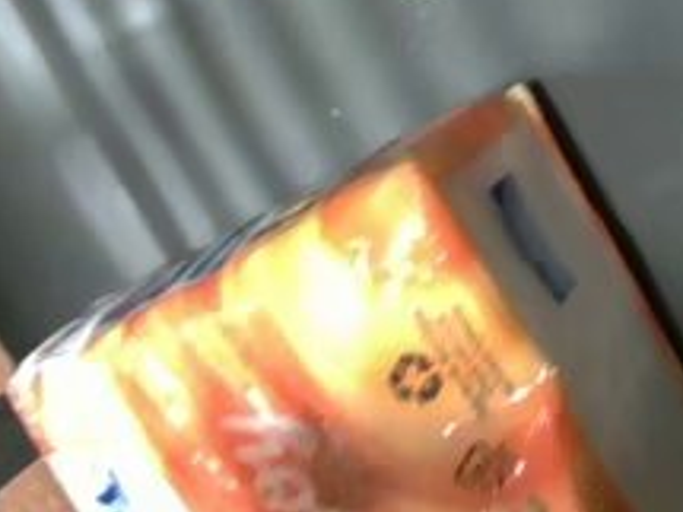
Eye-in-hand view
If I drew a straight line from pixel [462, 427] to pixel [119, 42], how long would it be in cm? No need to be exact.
7 centimeters

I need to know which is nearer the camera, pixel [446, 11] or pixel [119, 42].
pixel [446, 11]

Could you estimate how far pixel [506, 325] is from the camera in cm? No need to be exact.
9 centimeters

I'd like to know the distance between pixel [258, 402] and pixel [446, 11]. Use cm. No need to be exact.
4 centimeters

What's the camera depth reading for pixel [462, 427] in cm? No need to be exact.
9 centimeters

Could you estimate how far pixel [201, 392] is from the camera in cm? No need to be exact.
11 centimeters

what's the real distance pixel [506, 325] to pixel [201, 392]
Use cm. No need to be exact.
4 centimeters

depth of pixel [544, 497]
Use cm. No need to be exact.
9 centimeters

